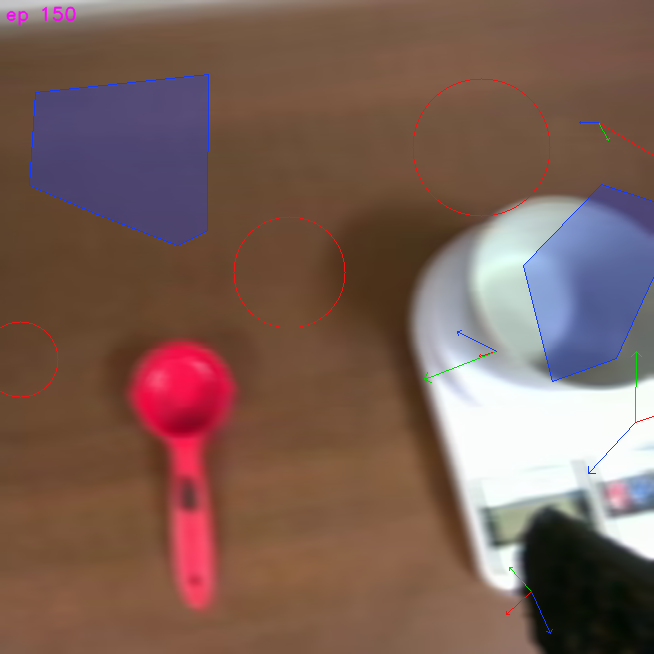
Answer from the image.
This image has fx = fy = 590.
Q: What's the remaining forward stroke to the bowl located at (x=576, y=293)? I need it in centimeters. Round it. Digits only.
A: 29
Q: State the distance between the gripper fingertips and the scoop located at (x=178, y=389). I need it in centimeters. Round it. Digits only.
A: 29
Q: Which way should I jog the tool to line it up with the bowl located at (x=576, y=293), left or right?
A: right
